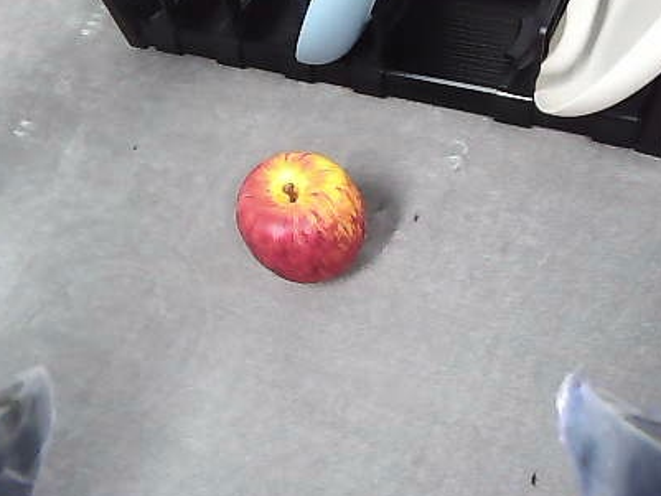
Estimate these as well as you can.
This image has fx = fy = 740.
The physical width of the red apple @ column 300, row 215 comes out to 7.2 centimeters.
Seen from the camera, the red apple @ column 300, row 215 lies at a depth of 40.0 centimeters.
